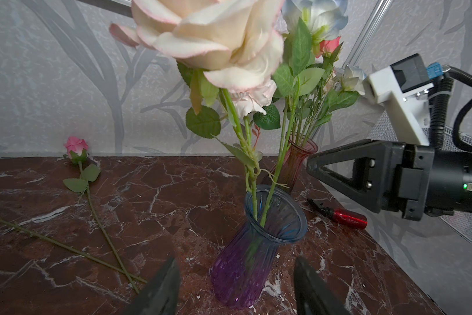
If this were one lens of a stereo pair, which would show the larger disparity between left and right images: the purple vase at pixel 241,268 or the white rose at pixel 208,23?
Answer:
The white rose.
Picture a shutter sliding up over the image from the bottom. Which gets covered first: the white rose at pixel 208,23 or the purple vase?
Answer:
The purple vase.
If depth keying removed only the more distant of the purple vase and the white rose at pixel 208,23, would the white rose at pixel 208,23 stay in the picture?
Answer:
Yes.
